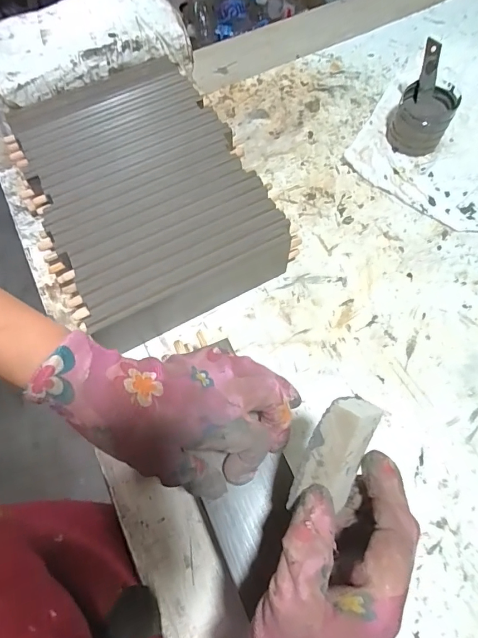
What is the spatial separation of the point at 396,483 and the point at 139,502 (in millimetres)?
227

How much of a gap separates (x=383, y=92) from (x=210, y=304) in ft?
1.236

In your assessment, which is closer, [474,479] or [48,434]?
[474,479]

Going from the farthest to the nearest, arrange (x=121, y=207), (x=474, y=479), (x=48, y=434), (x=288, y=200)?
(x=48, y=434)
(x=288, y=200)
(x=121, y=207)
(x=474, y=479)

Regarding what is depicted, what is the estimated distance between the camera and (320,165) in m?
0.512

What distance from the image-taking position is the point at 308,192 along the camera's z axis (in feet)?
1.625

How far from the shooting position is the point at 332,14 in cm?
62.3

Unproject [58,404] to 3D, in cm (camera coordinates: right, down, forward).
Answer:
(-10.1, 4.8, 23.1)

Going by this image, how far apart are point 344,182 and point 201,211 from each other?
19.7 cm

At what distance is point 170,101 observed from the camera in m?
0.472

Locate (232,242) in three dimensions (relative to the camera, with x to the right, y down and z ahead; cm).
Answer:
(-0.6, -7.2, 39.2)

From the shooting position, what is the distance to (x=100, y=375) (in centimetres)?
23.9

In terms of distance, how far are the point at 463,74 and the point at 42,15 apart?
0.538m

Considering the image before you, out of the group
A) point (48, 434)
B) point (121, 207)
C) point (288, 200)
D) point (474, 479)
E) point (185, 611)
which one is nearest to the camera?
point (185, 611)

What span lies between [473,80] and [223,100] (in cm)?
33.2

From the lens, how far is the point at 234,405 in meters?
0.267

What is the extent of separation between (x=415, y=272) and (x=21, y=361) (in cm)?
38.6

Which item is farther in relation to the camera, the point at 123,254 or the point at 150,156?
the point at 150,156

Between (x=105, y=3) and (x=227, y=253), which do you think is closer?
(x=227, y=253)

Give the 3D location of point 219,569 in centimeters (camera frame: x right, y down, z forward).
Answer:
(-1.6, 20.4, 33.7)

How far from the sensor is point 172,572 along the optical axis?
1.106 feet

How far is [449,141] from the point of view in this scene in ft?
1.663

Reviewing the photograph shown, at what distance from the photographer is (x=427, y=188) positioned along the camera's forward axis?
485 millimetres
